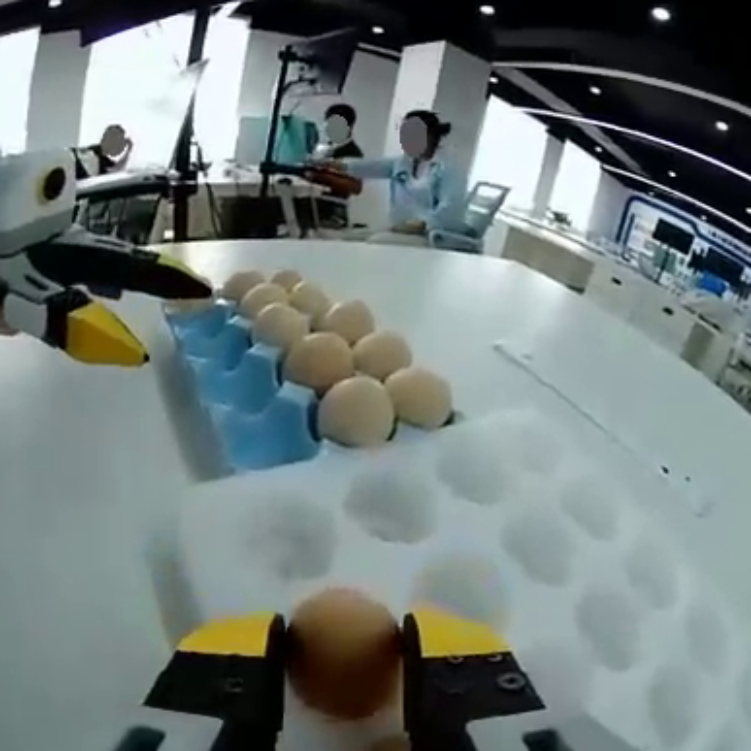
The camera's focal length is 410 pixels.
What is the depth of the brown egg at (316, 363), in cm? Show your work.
Physical size ≈ 4.1 cm
Endpoints: (288, 380), (347, 345)
Size in the image = √((347 − 288)² + (380 − 345)²) = 69 px
Depth = focal length × physical size / size in the image = 410 × 4.1 / 69 = 24.4 cm
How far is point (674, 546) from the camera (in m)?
0.178
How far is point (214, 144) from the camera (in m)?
3.420
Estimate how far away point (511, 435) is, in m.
0.238
